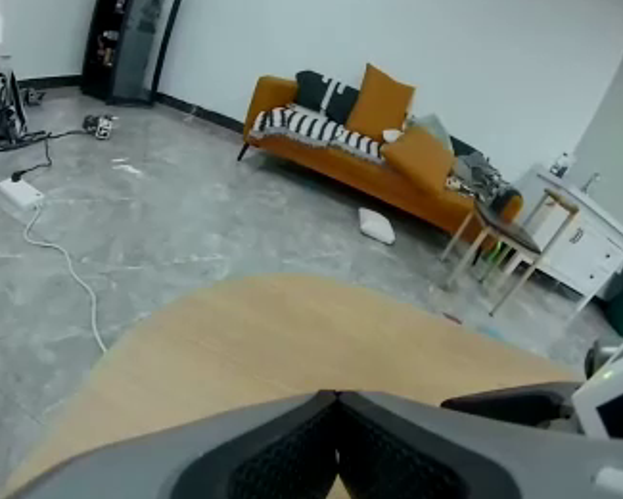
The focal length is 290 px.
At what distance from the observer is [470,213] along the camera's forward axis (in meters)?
1.45

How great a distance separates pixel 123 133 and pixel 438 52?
2096mm

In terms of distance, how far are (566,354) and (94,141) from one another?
2823mm

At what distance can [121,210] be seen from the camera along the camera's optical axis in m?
0.96

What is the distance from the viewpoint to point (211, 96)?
209.9 cm

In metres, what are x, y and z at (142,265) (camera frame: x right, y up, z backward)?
(-0.502, -0.049, -0.807)

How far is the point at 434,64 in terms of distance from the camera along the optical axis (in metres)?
1.71

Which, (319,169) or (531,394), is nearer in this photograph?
(531,394)

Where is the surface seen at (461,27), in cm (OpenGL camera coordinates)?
(100.4, 154.0, -155.3)

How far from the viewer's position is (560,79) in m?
1.52

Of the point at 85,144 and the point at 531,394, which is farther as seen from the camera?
the point at 85,144

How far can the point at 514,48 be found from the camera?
152.5cm

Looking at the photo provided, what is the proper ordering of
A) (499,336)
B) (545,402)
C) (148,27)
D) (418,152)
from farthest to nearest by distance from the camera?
1. (148,27)
2. (418,152)
3. (499,336)
4. (545,402)

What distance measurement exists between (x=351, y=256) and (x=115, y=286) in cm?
90.8

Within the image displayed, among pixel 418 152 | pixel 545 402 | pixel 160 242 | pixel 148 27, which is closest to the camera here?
pixel 545 402

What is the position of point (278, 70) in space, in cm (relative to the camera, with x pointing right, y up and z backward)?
(-25.4, 130.8, -192.5)

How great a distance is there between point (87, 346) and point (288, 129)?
132.9 centimetres

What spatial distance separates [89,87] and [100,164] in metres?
1.33

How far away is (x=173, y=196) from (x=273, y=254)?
501 mm

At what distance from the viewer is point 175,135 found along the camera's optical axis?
68.05 inches

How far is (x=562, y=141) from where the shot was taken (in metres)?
1.72

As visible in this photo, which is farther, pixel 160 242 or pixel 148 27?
pixel 148 27

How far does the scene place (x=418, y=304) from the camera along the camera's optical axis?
1152 millimetres
